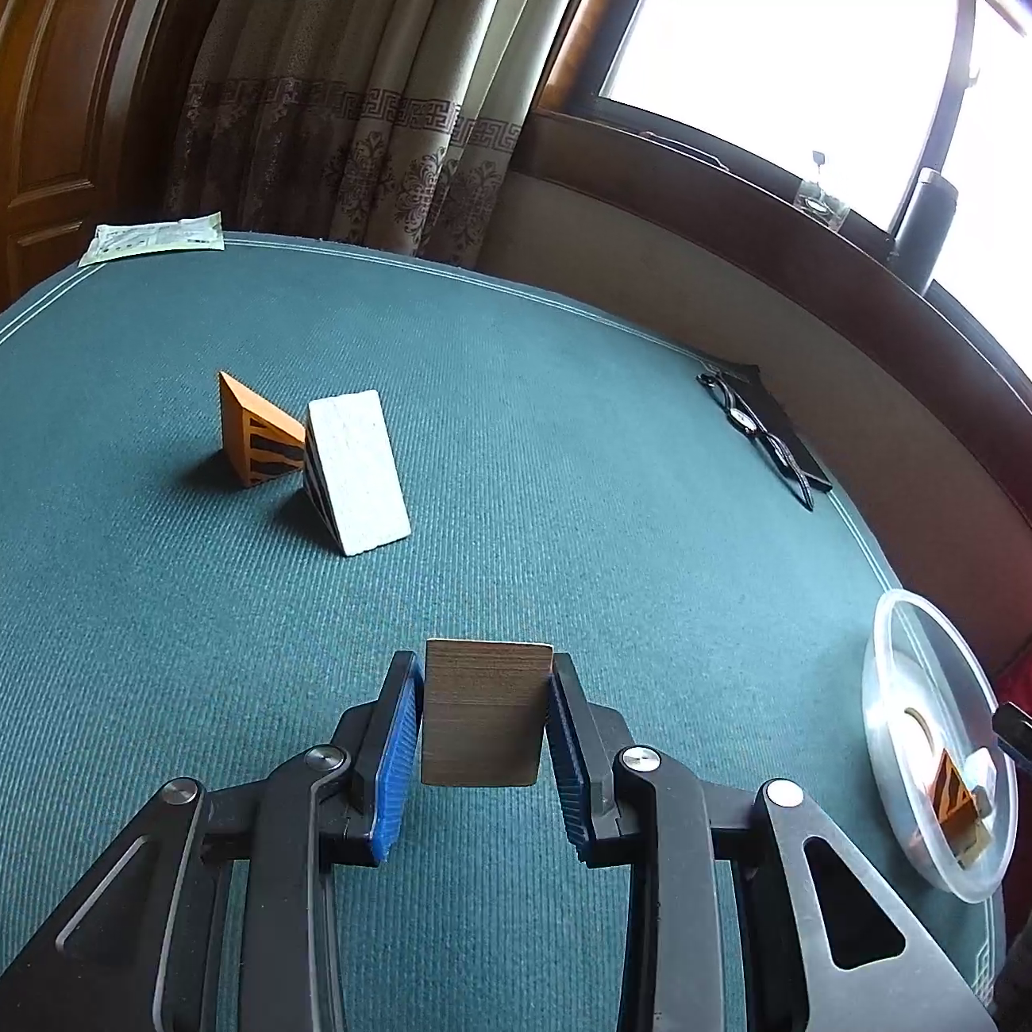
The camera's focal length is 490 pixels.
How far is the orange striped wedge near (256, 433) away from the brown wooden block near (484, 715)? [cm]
13.1 centimetres
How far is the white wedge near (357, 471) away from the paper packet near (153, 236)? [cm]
40.7 centimetres
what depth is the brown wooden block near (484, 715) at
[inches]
4.3 inches
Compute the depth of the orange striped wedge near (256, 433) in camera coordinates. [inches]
6.6 inches
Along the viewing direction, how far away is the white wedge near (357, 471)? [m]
0.178 metres
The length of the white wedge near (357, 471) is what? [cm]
6.0 centimetres
